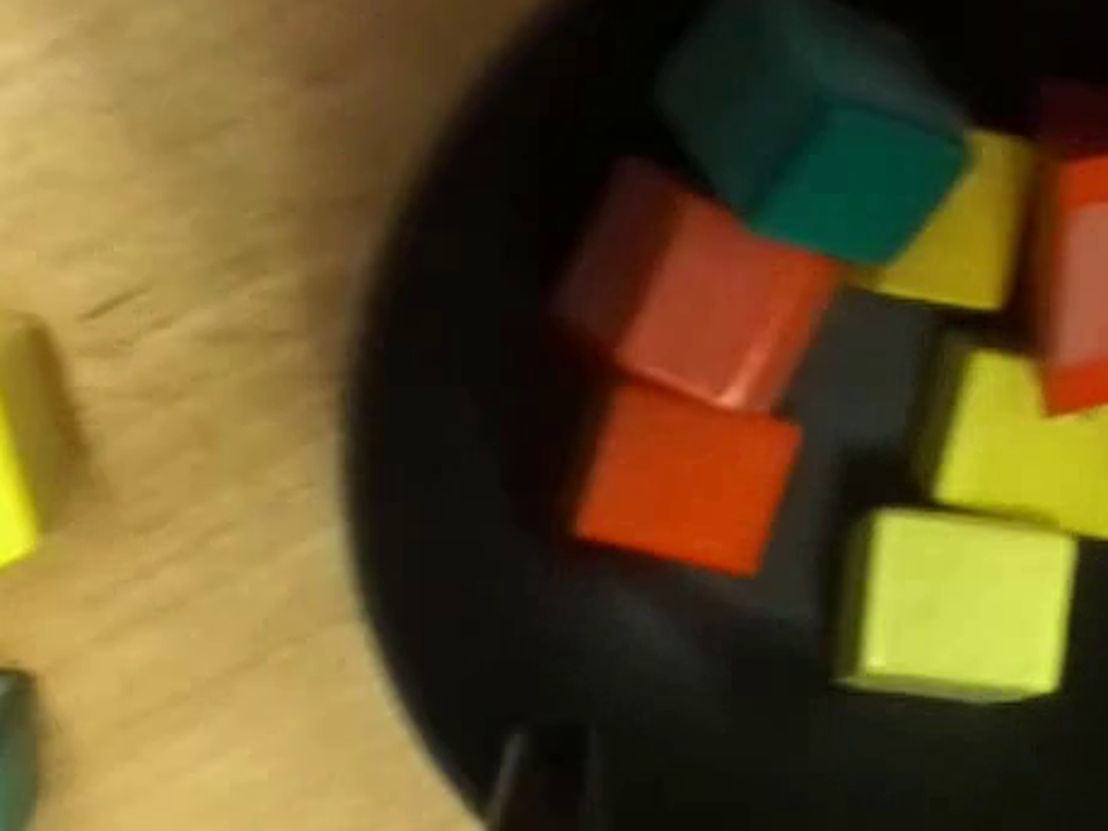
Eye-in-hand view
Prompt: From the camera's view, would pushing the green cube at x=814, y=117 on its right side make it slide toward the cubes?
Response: no

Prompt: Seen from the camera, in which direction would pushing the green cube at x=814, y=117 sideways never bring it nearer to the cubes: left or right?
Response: left

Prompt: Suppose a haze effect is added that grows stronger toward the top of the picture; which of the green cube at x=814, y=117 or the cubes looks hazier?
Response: the green cube

